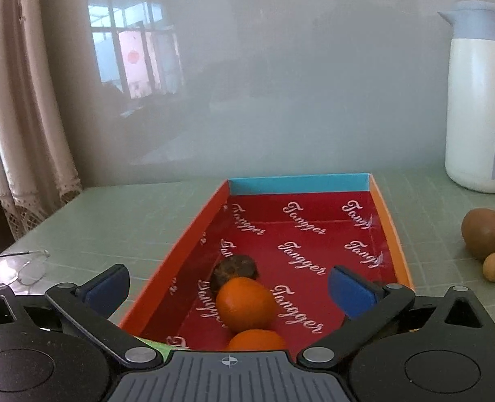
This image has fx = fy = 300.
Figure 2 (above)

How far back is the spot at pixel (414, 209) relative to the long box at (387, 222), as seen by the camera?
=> It's 4.4 in deeper.
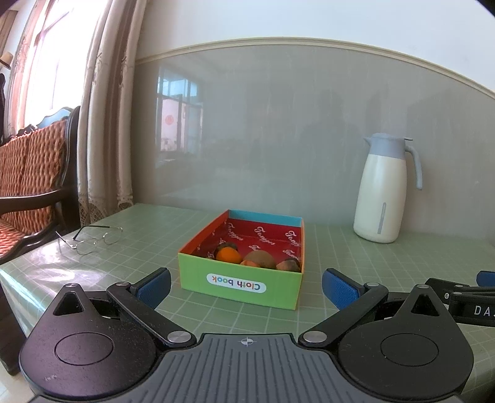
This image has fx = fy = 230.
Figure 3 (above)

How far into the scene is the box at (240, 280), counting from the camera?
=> Maybe 11.0 in.
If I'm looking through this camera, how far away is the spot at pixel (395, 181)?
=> It's 18.1 in away.
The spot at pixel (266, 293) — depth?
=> That's 11.0 in.
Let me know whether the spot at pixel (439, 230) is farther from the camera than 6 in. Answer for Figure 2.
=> yes
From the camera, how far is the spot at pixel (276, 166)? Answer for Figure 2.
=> About 20.7 in from the camera.
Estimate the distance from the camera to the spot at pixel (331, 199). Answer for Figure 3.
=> About 24.8 in.
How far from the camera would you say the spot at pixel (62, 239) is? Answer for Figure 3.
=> Estimated at 15.5 in.
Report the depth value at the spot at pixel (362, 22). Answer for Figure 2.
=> I'd say 15.4 in.
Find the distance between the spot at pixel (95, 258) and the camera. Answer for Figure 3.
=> 13.9 in, roughly.
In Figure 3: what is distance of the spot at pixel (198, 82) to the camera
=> Around 25.2 in.
